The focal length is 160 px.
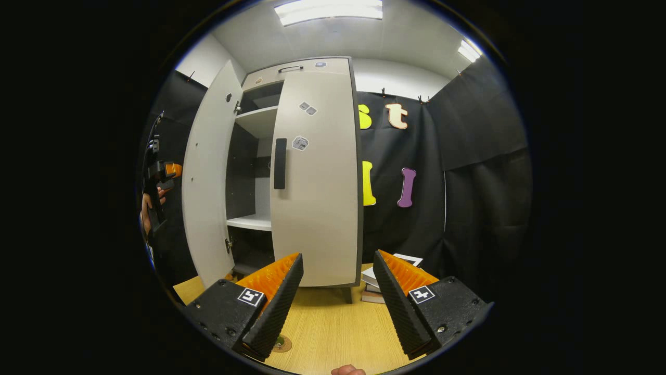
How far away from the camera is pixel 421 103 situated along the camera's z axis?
86.2 centimetres

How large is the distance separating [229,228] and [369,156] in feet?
2.840

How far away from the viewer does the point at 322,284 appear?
0.369 m

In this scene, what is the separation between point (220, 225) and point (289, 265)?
0.515m

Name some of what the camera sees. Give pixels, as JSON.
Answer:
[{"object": "round brown coaster", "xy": [282, 344]}, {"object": "light wooden table", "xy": [333, 333]}]

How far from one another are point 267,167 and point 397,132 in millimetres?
848

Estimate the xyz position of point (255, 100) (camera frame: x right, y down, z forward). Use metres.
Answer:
(-0.370, -0.539, 0.514)

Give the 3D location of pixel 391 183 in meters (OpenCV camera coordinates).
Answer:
(0.358, -0.116, 0.930)

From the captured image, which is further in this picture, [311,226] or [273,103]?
[273,103]

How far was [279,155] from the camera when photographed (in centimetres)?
34.5

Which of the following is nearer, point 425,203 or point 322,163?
point 322,163

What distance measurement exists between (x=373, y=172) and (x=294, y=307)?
0.879 m

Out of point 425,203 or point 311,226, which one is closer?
point 311,226

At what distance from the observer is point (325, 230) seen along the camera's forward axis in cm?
36.6

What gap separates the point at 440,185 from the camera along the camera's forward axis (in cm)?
90.0

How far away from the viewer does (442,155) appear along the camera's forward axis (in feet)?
2.882

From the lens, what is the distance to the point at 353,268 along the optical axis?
372 mm

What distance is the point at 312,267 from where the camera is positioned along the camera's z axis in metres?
0.368
